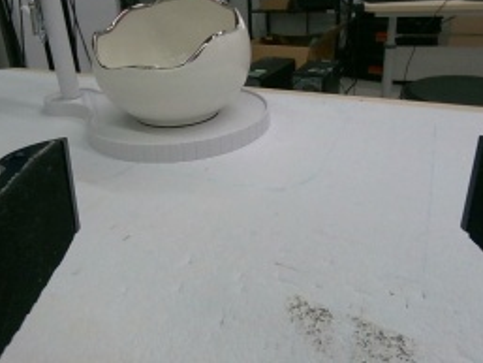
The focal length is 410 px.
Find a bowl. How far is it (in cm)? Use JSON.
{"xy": [171, 49], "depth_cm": 39.5}
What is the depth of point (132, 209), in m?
0.252
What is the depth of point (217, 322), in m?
0.168
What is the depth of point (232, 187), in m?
0.271
